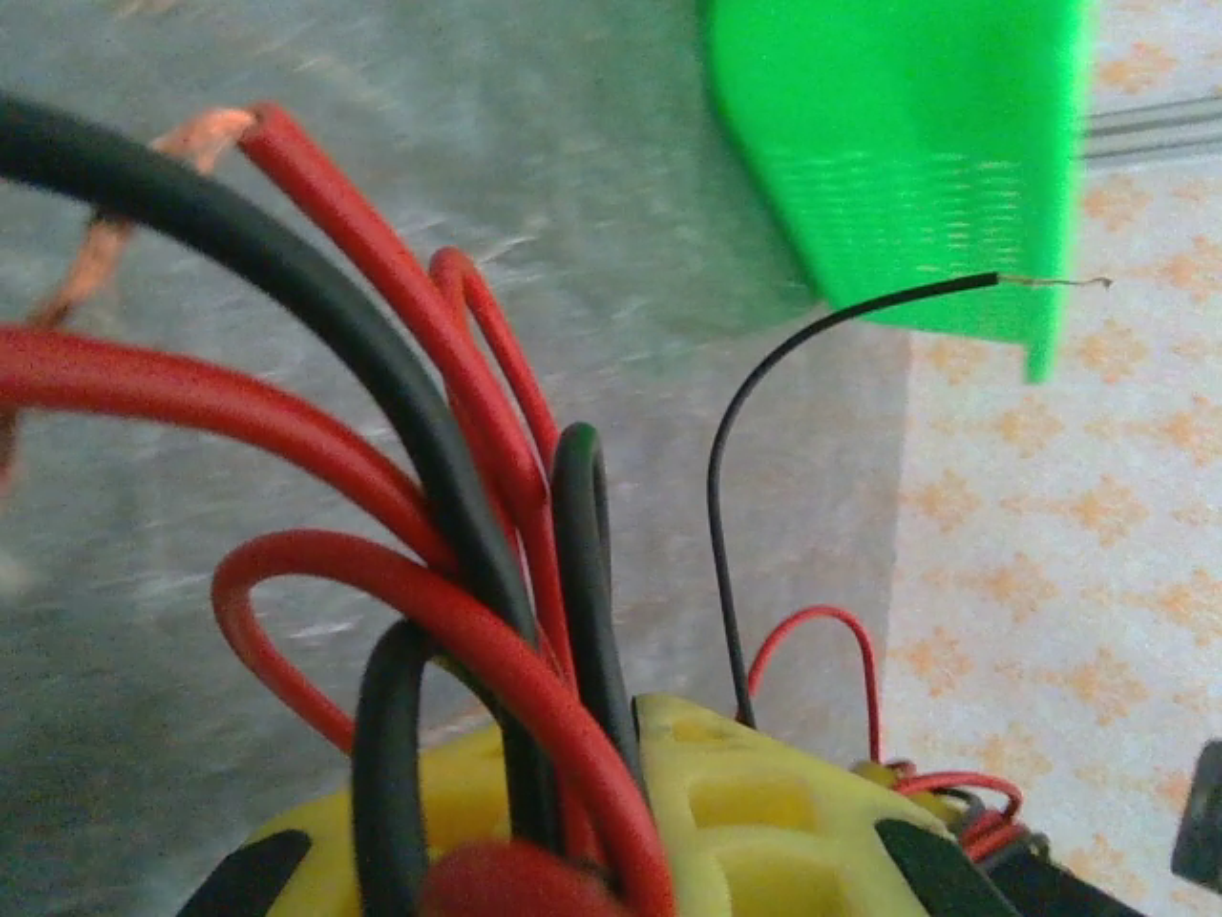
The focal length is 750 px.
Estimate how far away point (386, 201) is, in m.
0.119
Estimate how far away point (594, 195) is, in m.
0.175
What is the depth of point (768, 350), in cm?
29.6
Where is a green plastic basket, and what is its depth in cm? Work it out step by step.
Location: (905, 128)
Endpoints: (745, 153), (1075, 153)
Apparent size = 1075 - 745 = 330 px
Physical size ≈ 9.6 cm
Depth = focal length × physical size / apparent size = 750 × 9.6 / 330 = 21.8 cm
